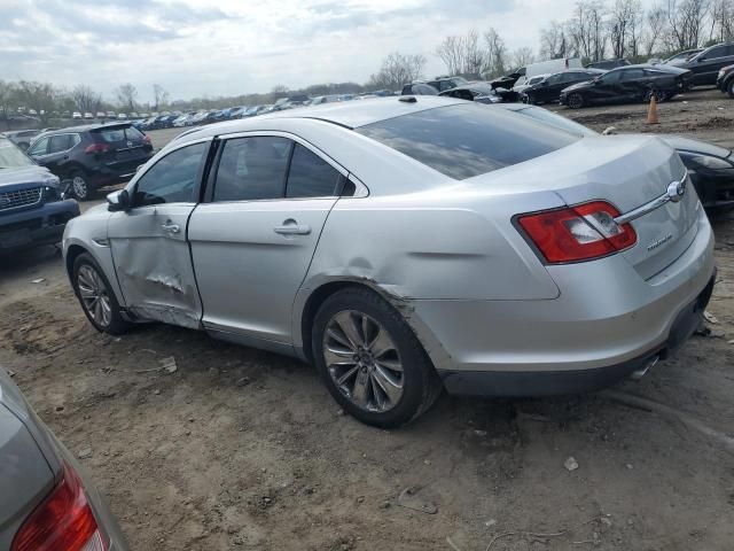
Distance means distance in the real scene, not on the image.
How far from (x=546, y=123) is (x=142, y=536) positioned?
128 inches

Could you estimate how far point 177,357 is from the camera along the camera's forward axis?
464 cm

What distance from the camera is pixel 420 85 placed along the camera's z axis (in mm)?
29375

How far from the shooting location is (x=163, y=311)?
441 cm

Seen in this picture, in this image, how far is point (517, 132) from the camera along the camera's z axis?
3521 millimetres

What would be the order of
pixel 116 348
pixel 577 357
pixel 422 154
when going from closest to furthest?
pixel 577 357 < pixel 422 154 < pixel 116 348

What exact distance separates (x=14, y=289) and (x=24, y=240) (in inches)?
35.1

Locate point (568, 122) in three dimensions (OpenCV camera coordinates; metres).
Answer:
(1.50, -1.14, 4.66)

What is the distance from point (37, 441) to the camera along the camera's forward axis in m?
1.51

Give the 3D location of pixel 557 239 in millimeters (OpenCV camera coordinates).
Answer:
(748, -141, 2439)

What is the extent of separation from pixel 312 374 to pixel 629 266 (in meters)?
2.20

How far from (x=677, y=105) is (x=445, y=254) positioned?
2056 cm

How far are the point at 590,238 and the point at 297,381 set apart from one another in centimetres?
218

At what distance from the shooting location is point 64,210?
8.61m

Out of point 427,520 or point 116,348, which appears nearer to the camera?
point 427,520

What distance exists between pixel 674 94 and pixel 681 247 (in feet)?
71.2

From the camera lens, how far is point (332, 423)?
3.46m

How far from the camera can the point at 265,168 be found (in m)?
3.59

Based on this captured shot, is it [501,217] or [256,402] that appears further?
[256,402]

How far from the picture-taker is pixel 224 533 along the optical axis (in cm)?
275

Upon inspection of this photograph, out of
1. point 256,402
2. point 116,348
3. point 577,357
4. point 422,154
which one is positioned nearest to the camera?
point 577,357

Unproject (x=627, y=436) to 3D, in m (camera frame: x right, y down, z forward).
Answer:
(1.24, 0.77, 2.96)

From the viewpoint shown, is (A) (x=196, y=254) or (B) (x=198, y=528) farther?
(A) (x=196, y=254)
